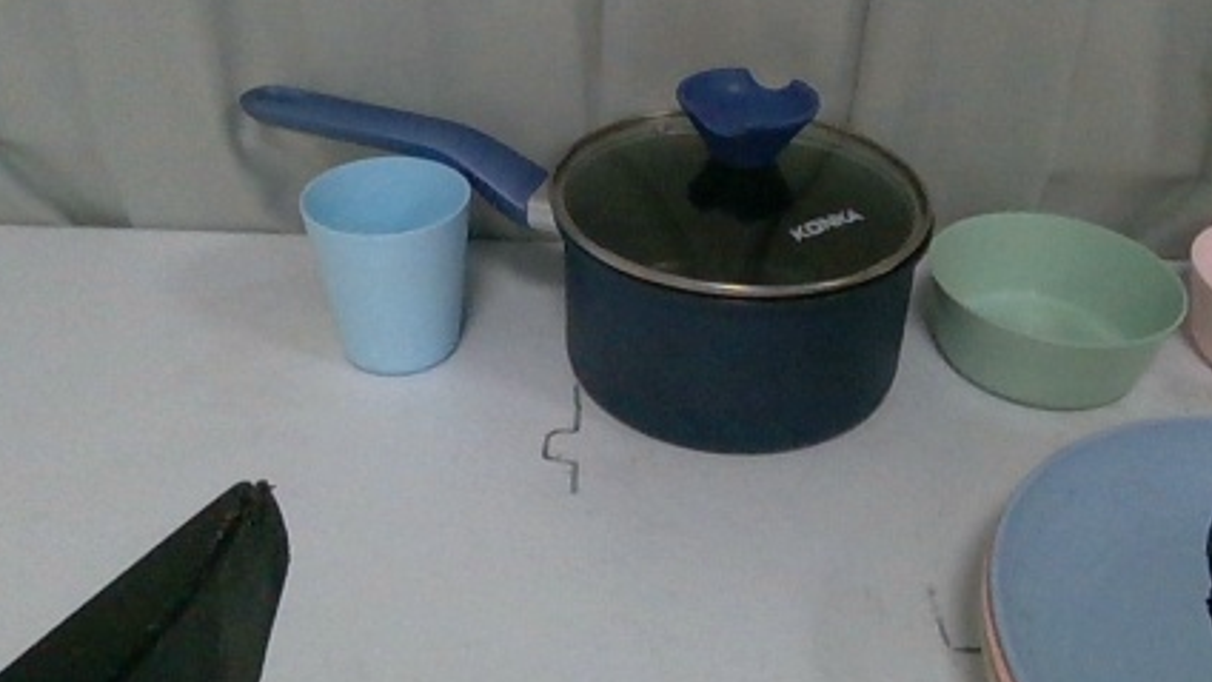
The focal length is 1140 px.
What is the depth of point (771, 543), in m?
0.45
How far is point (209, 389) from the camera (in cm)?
53.1
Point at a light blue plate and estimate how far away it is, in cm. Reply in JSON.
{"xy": [1096, 577], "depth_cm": 42.2}
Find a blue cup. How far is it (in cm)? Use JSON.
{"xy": [380, 281], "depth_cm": 50.3}
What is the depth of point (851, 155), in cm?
53.8
